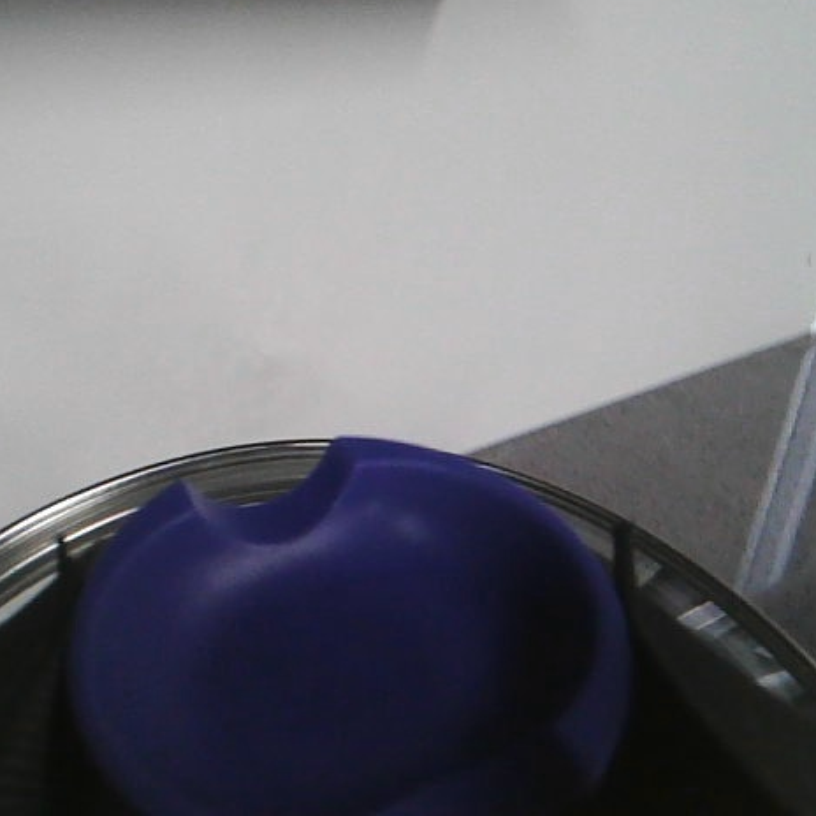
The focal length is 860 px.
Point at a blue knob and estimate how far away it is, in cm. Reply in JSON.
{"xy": [389, 639], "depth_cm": 9.0}
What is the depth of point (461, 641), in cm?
9.1
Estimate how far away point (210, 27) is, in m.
0.351
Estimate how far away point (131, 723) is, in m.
0.079
